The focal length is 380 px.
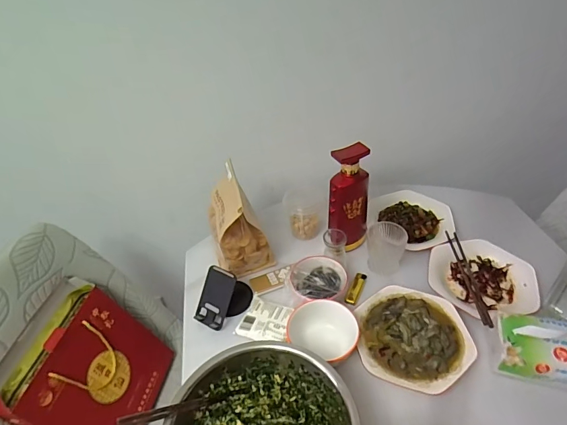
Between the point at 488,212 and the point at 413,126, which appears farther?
the point at 413,126

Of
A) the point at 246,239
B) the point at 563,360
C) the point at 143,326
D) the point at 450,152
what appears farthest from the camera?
the point at 450,152

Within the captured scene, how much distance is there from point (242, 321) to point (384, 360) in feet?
0.907

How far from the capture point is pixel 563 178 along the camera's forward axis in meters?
1.330

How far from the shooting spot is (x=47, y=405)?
2.376 feet

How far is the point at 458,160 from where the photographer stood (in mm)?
1585

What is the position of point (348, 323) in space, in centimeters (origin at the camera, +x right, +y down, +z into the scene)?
(12.0, 20.5, 70.9)

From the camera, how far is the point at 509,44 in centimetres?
138.5

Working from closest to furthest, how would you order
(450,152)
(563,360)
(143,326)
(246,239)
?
(563,360) → (246,239) → (143,326) → (450,152)

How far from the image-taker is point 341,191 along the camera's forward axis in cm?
80.7

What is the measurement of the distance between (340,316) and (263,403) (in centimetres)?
21.2

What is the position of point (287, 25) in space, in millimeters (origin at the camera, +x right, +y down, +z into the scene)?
(17, -738, 1513)

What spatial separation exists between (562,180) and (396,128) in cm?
62.9

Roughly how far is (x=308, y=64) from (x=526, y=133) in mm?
872

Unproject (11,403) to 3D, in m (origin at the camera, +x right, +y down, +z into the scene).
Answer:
(-0.498, 0.349, 0.703)

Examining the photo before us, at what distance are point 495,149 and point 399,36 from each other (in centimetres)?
58.8

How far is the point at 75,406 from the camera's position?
2.538 ft

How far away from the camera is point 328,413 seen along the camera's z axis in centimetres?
59.7

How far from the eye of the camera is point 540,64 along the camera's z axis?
134.0 centimetres

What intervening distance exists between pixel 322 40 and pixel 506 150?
2.765ft

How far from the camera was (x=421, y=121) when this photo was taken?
5.313 ft

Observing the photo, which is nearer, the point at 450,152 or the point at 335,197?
the point at 335,197

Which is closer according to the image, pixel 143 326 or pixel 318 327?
pixel 318 327
